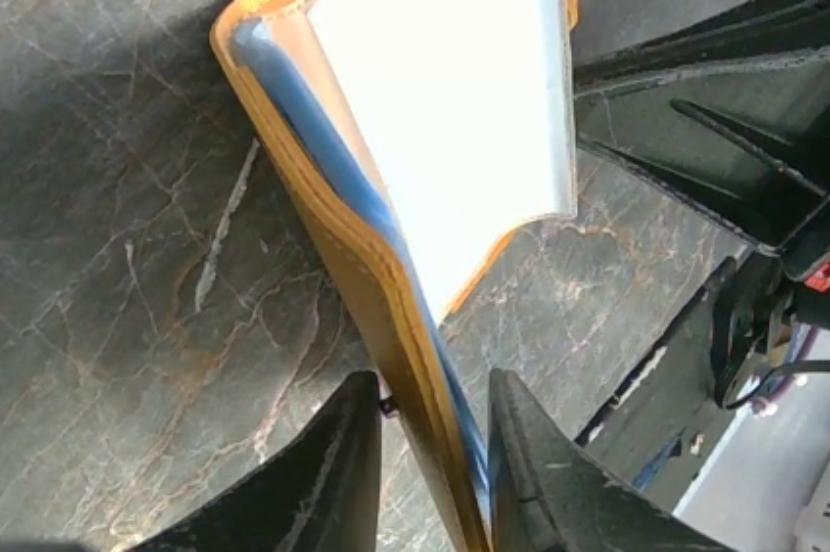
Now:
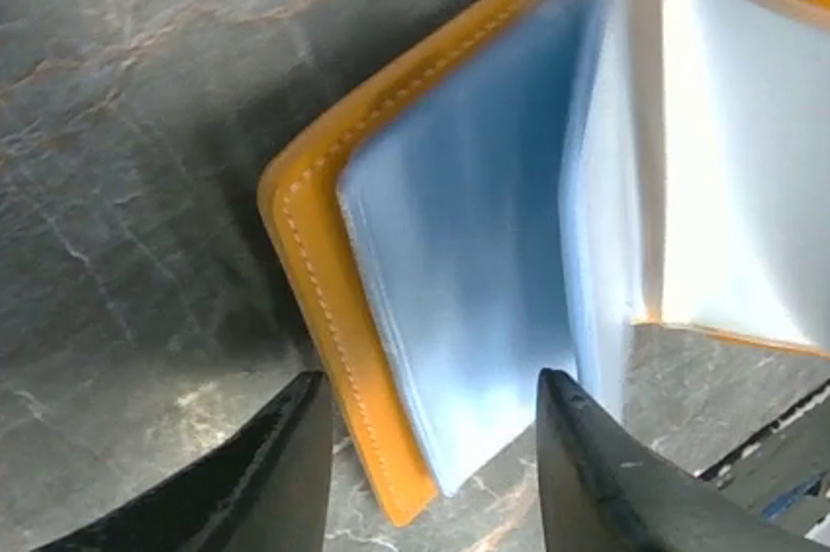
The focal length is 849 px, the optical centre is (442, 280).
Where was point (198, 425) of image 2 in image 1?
out of view
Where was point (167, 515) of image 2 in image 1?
on the gripper
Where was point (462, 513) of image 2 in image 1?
out of view
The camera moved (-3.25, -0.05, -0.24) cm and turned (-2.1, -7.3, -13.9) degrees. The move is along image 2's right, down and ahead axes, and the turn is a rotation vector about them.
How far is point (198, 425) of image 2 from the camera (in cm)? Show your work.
In image 1: out of view, so can't triangulate
Depth ≈ 14.7 cm
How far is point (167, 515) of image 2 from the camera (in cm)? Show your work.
In image 1: it moves with the camera, so can't triangulate
Depth ≈ 8.4 cm
